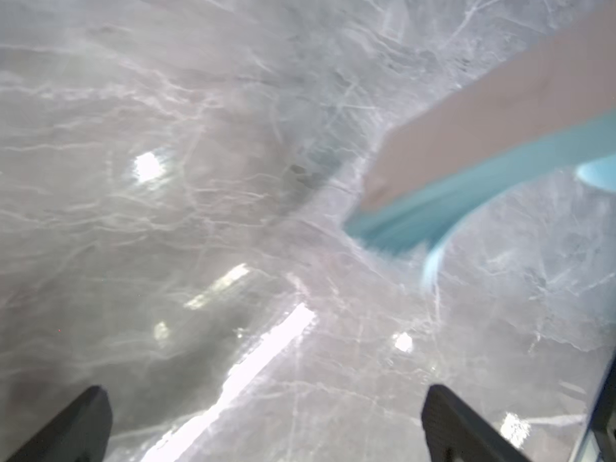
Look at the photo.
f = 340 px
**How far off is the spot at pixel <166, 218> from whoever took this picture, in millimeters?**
116 millimetres

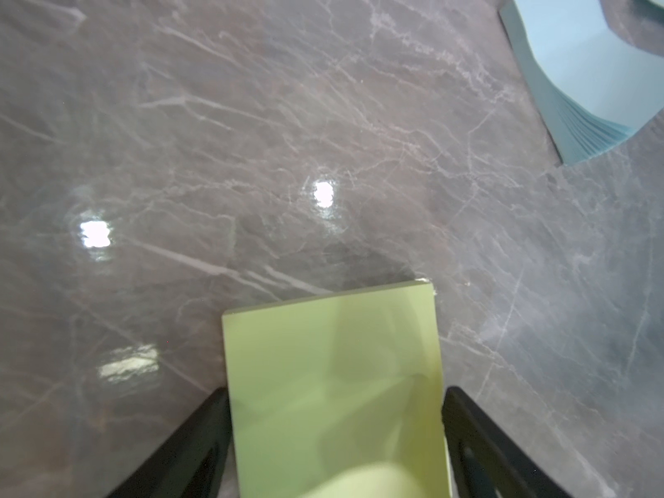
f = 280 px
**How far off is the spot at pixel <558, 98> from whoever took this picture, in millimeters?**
124 millimetres

